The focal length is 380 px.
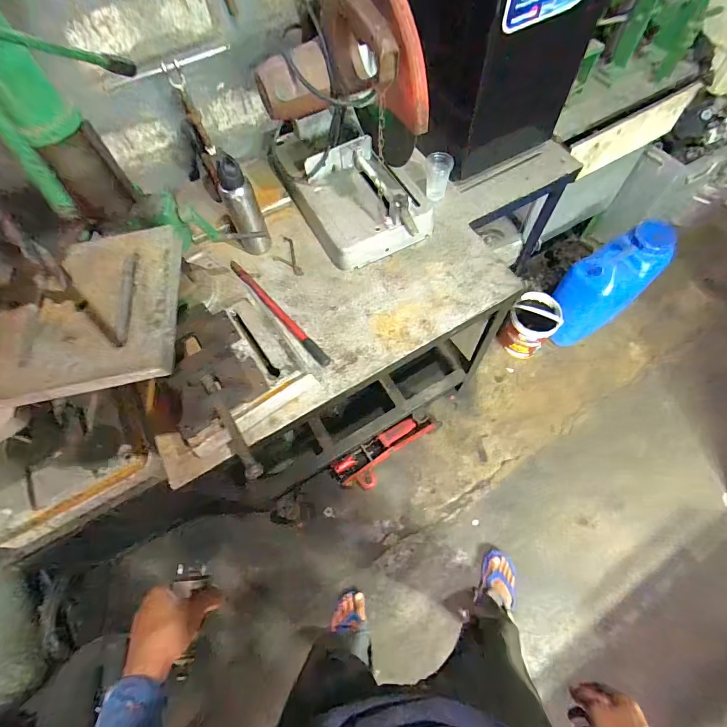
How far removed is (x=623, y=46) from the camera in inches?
36.17

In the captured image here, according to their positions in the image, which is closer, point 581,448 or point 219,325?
point 219,325

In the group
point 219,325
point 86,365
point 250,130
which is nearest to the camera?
point 86,365

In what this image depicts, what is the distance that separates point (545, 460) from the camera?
1.44 metres

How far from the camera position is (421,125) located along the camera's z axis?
75.1 cm

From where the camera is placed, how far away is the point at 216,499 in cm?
134.6

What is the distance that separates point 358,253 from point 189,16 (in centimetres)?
63.9

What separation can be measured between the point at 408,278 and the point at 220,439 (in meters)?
0.56

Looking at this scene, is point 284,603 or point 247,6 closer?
point 247,6

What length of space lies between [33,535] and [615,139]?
74.51 inches

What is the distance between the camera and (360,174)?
3.218 feet

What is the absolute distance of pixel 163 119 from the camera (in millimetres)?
971

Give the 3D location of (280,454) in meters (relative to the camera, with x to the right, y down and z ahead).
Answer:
(-0.305, 0.334, 1.408)

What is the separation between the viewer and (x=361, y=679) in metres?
0.70

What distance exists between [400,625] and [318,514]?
16.99 inches

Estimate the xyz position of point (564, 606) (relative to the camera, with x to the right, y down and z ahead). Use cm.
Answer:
(64.4, 77.6, 122.7)

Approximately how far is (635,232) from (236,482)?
1611 mm

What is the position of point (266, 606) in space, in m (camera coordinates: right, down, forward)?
(-0.330, 0.826, 1.306)

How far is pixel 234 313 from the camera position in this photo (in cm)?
84.3

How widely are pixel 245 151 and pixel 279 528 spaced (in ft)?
4.07

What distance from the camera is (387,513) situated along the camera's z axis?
1.33 metres

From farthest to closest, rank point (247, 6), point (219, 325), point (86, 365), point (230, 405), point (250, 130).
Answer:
point (250, 130), point (247, 6), point (219, 325), point (230, 405), point (86, 365)

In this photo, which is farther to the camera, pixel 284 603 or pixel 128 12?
pixel 284 603
